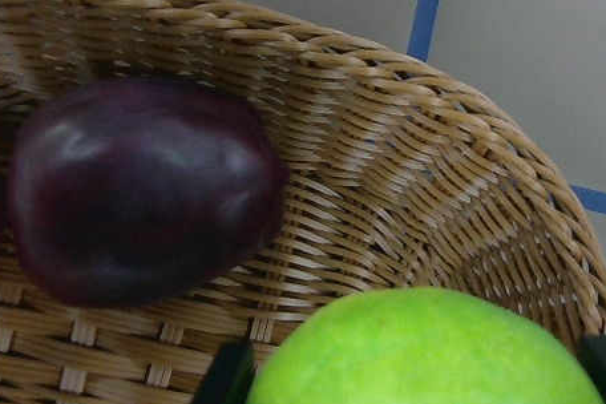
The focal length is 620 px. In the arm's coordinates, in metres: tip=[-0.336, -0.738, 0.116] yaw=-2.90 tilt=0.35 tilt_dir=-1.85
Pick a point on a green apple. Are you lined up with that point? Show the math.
Green apple: pixel (431, 368)
Going straight down, the gripper lands at: (412, 360)
Offset right in the picture ≈ -0.005 m (as if seen from straight overhead; perspective puts the point's pixel right of the landing spot)
Offset up in the picture ≈ 0.003 m
Picture right, in the arm's axes = (cos(yaw), sin(yaw)) = (cos(-2.90), sin(-2.90)) = (-0.971, -0.239)
Picture up, in the arm's axes = (-sin(yaw), cos(yaw)) = (0.239, -0.971)
Move = offset right × picture right + offset up × picture up = -0.005 × (-0.971, -0.239) + 0.003 × (0.239, -0.971) = (0.006, -0.002) m
Target = tip + move = (-0.336, -0.738) + (0.006, -0.002) = (-0.330, -0.740) m
Distance to move = √(0.006² + (-0.002)²) = 0.006 m
Lined up (within 0.02 m)? 0.006 < 0.02, so yes
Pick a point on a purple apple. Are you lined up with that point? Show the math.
Purple apple: pixel (140, 192)
Going straight down, the gripper lands at: (412, 360)
Offset right in the picture ≈ -0.077 m
Offset up in the picture ≈ 0.048 m
Picture right, in the arm's axes = (cos(yaw), sin(yaw)) = (cos(-2.90), sin(-2.90)) = (-0.971, -0.239)
Picture up, in the arm's axes = (-sin(yaw), cos(yaw)) = (0.239, -0.971)
Move = offset right × picture right + offset up × picture up = -0.077 × (-0.971, -0.239) + 0.048 × (0.239, -0.971) = (0.086, -0.028) m
Target = tip + move = (-0.336, -0.738) + (0.086, -0.028) = (-0.250, -0.766) m
Distance to move = √(0.086² + (-0.028)²) = 0.090 m
Lined up (within 0.02 m)? 0.090 ≥ 0.02, so no
